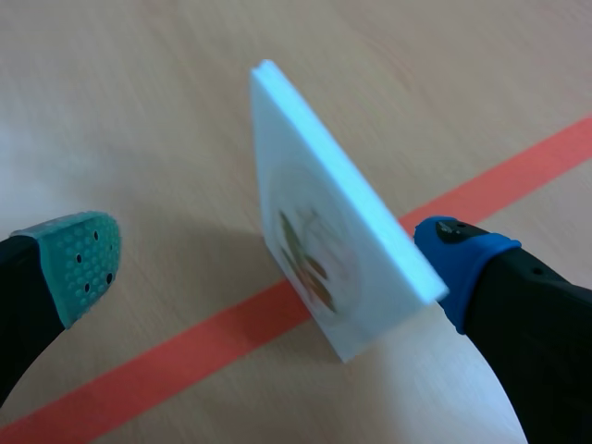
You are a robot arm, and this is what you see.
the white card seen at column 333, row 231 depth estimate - 8.6cm
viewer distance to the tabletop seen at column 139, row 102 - 20.7cm
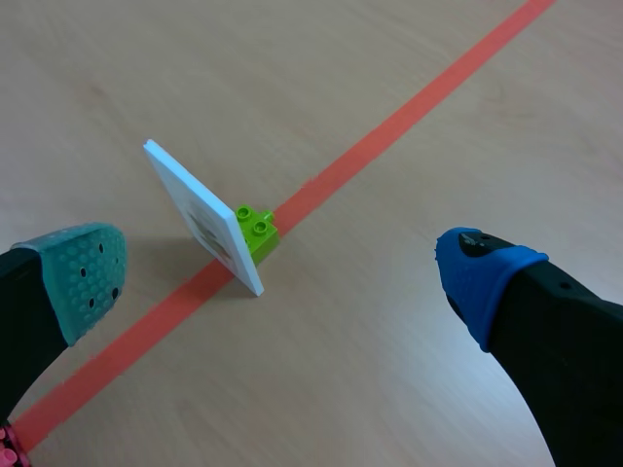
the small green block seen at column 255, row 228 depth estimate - 25.0cm
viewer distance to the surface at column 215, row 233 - 20.3cm
